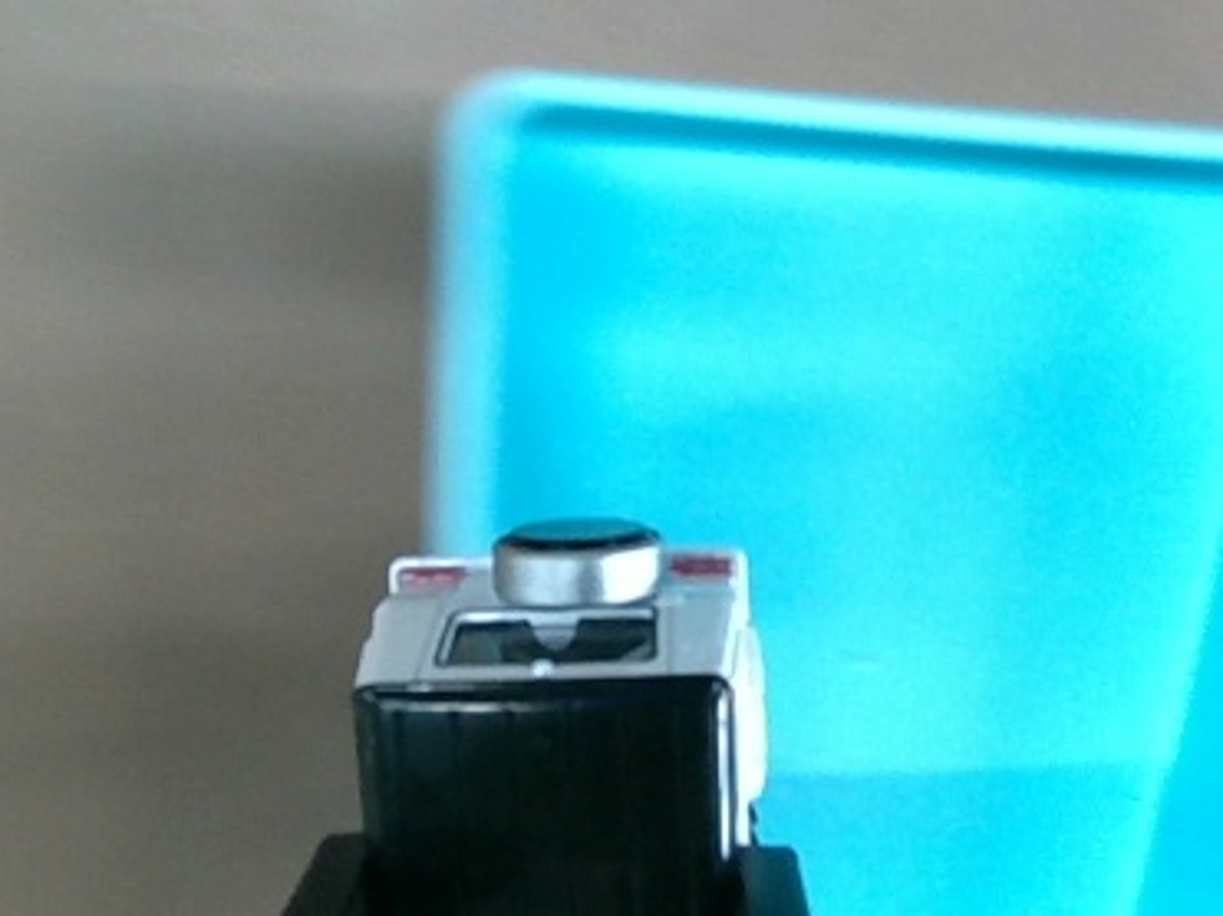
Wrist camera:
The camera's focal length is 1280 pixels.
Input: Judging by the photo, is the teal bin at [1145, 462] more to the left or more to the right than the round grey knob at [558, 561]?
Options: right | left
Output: right
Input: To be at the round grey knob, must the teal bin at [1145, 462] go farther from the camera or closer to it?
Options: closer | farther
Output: closer
